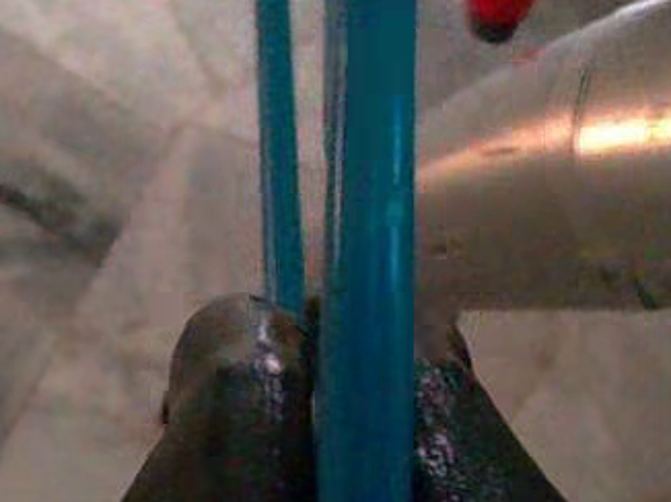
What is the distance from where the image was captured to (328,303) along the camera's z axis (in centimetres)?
6.4

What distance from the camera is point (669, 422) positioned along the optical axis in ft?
3.018

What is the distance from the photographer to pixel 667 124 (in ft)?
0.812

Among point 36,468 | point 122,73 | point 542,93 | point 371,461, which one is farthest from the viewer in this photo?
point 122,73

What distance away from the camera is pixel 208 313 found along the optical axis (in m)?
0.084

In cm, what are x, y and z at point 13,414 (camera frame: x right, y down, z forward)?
(-27.4, 13.9, 67.5)

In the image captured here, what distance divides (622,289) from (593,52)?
3.01 inches

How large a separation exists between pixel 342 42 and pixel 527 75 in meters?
0.238

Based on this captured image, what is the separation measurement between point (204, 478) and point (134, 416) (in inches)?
26.95

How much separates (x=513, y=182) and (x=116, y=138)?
60.5cm

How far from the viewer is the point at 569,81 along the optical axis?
272 millimetres

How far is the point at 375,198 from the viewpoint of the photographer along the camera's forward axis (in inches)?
2.47

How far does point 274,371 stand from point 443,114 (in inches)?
9.90

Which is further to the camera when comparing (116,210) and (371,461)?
(116,210)

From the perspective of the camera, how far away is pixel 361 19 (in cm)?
6.5

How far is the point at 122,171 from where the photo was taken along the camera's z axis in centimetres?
79.9

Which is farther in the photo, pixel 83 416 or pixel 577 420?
pixel 577 420

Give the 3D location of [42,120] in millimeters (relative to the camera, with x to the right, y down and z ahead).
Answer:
(-286, -127, 791)

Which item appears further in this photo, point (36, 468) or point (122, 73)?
point (122, 73)

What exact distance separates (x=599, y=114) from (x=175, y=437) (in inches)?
8.78

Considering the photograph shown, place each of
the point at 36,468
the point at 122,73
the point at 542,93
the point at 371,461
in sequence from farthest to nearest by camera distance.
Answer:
the point at 122,73 → the point at 36,468 → the point at 542,93 → the point at 371,461

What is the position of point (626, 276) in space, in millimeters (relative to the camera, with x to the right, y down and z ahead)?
(93, 9, 274)

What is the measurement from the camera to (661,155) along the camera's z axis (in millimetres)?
249
